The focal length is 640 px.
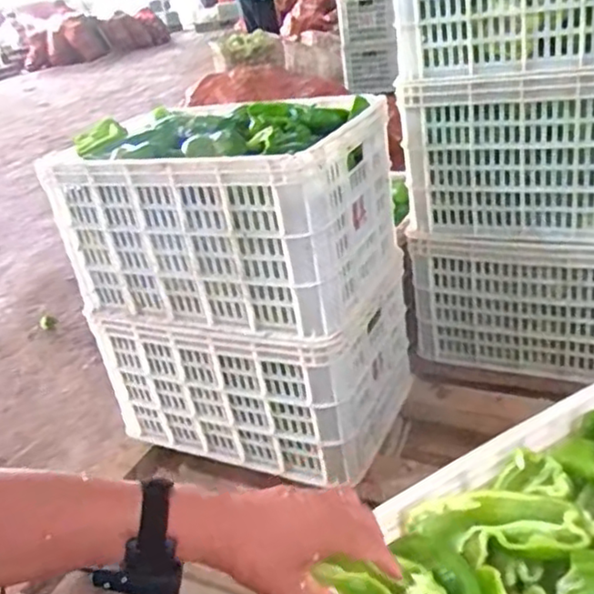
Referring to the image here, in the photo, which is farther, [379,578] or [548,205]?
[548,205]

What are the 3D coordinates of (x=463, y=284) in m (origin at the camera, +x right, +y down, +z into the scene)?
(0.320, -0.025, 1.241)

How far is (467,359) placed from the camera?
1326mm

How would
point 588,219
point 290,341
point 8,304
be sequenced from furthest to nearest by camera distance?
point 8,304
point 588,219
point 290,341

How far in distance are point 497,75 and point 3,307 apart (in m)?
1.929

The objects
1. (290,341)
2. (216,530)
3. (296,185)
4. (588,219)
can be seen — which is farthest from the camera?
(588,219)

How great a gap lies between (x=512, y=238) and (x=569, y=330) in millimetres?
202

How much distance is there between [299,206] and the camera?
0.858m

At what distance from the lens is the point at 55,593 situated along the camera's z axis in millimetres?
1110

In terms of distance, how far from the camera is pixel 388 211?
3.658ft

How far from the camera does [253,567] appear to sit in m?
0.502

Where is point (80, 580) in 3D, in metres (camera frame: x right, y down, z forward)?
(-0.380, 0.497, 1.130)

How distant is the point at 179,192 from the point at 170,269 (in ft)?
0.475

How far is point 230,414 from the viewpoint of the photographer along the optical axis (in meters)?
1.124

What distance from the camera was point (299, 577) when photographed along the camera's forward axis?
1.688 ft

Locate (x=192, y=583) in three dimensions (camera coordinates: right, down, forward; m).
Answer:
(-0.173, 0.474, 1.073)

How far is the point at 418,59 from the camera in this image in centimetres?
106.9

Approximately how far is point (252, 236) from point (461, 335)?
22.86 inches

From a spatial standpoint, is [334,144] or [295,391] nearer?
[334,144]

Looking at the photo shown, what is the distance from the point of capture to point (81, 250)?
1104mm

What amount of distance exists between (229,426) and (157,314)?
237 mm

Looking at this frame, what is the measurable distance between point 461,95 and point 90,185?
0.623 meters

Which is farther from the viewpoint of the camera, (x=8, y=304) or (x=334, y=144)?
(x=8, y=304)
